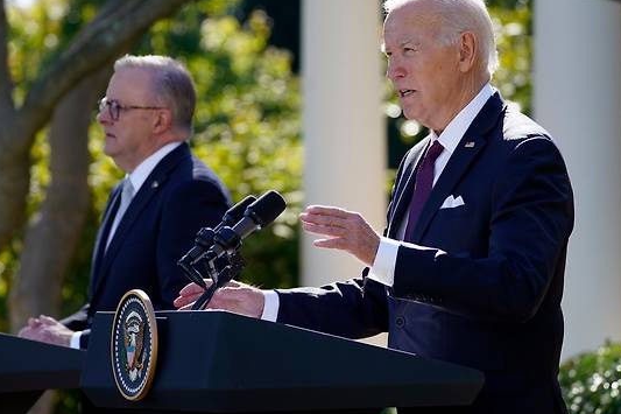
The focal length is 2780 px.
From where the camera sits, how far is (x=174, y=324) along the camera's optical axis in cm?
654

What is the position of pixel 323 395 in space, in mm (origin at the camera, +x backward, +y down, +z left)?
(-6307, 428, -29)

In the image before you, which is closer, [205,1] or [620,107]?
[620,107]

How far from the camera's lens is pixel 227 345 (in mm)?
6164

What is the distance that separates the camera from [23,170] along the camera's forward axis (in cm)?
1542

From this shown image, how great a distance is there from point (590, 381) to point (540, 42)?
16.1ft

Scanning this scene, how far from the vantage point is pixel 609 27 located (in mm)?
16560

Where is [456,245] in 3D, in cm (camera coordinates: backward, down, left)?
(-717, 10, -38)

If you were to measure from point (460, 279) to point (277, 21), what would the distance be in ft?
200

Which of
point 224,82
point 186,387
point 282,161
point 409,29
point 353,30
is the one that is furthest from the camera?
point 224,82

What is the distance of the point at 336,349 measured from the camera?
6.40 metres

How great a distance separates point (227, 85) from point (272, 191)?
1457 inches

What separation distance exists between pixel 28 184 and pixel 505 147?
342 inches

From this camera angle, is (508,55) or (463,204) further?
(508,55)

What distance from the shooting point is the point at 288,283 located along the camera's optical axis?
21.6 meters

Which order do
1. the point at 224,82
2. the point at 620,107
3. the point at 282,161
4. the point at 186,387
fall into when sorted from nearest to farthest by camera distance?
the point at 186,387 < the point at 620,107 < the point at 282,161 < the point at 224,82

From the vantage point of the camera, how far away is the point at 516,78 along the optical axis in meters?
24.2

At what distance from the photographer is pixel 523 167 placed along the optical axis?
7044 mm

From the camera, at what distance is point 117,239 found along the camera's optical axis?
10619 mm

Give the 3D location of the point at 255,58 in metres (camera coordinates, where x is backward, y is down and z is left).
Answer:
(-49.55, -2.64, 0.98)

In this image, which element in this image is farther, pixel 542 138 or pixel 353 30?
pixel 353 30

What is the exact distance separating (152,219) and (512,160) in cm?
358

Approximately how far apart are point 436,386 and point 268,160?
56.7ft
